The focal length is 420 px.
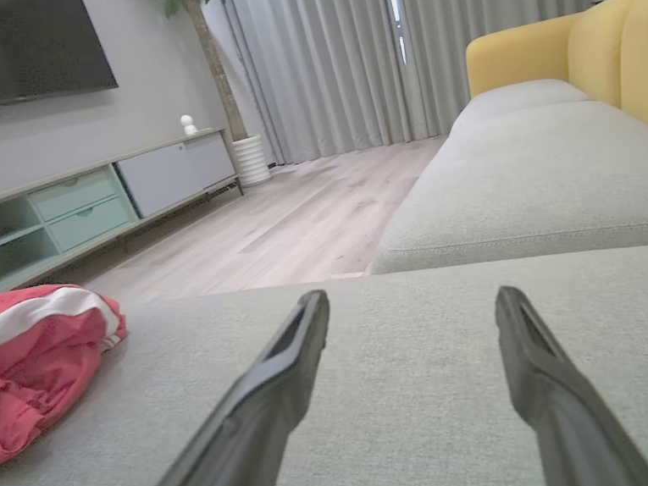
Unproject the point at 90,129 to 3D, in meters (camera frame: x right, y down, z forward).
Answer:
(-1.311, -0.644, 2.696)

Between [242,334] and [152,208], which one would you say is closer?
[242,334]

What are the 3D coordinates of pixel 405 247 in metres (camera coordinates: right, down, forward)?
(0.123, 0.007, 0.627)

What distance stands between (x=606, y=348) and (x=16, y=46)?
9.337ft

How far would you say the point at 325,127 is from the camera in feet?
12.939

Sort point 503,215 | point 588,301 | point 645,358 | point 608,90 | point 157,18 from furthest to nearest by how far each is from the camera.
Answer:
point 157,18 → point 608,90 → point 503,215 → point 588,301 → point 645,358

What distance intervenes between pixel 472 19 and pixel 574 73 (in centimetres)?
143.1

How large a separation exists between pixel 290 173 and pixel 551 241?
10.627 feet

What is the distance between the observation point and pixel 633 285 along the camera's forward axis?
29.1 cm

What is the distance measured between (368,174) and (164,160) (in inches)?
47.33

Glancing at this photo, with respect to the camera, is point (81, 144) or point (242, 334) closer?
point (242, 334)

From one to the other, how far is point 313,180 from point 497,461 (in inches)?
117.13

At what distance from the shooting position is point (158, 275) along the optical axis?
201.8 centimetres

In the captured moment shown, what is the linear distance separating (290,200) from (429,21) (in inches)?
74.18

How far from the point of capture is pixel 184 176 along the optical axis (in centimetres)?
276.4

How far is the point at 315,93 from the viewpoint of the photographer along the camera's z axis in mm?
3868

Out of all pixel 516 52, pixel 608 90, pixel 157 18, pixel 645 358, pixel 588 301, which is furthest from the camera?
pixel 157 18

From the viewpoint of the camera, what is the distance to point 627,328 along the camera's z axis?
0.245 m

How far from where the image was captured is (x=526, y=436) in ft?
0.652

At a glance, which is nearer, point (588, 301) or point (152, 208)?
point (588, 301)

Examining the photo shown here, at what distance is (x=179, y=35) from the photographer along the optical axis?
3421mm

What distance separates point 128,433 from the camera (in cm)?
32.3

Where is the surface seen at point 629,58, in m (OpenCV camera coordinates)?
(0.908, -0.562, 1.126)
